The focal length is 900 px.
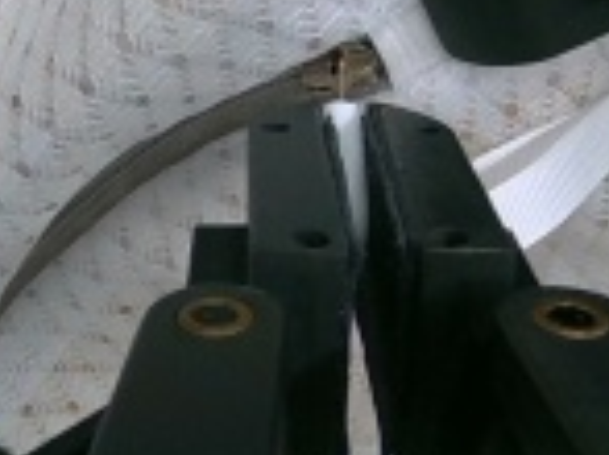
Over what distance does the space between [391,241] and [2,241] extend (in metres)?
0.077

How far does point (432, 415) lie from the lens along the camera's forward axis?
0.082 meters

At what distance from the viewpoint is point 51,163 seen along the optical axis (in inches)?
5.26

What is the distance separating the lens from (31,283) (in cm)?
14.1

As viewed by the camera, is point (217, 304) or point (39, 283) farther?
point (39, 283)

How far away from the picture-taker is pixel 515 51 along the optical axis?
106 millimetres

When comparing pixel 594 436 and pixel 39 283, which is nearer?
pixel 594 436

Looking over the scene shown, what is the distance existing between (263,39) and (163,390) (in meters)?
0.064

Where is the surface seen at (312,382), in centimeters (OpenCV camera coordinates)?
(0.1, 1.4, 8.2)

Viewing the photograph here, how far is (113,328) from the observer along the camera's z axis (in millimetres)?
137

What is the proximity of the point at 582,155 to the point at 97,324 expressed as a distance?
2.96 inches

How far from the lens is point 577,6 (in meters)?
0.104

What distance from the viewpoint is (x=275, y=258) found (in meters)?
0.081

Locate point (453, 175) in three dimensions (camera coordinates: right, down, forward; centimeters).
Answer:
(1.5, -0.5, 9.2)

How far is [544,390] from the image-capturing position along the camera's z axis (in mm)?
64

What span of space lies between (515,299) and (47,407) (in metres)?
0.084

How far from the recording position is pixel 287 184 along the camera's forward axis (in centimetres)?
9.2

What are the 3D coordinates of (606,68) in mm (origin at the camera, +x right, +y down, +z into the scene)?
(42, -22, 126)

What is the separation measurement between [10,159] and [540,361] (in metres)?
0.097
